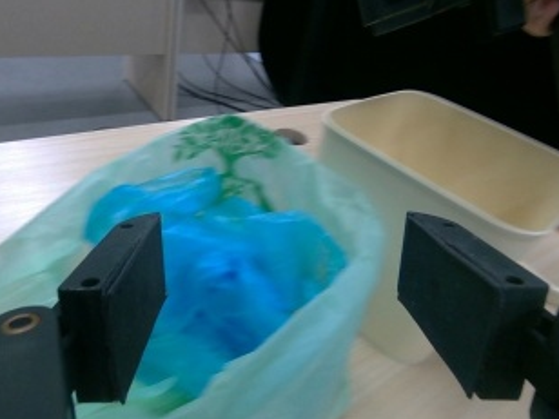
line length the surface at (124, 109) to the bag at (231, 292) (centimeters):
189.5
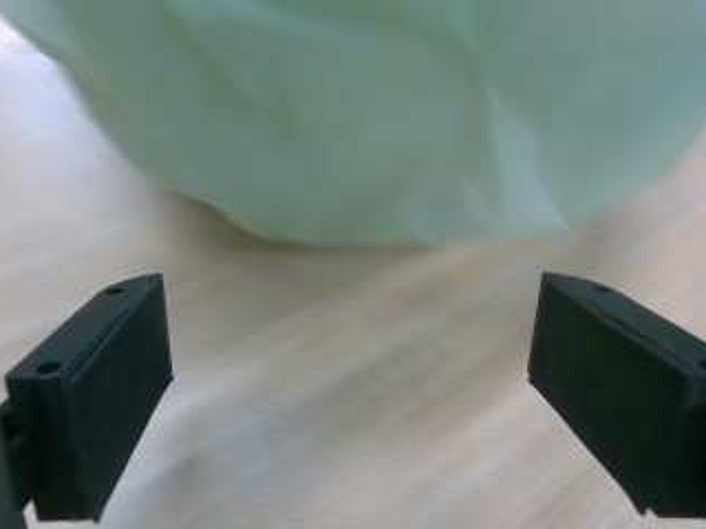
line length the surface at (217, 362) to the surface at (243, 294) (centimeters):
2.3
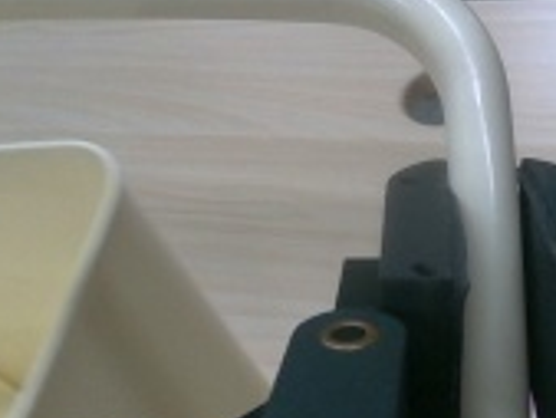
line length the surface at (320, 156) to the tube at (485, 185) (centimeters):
29.6
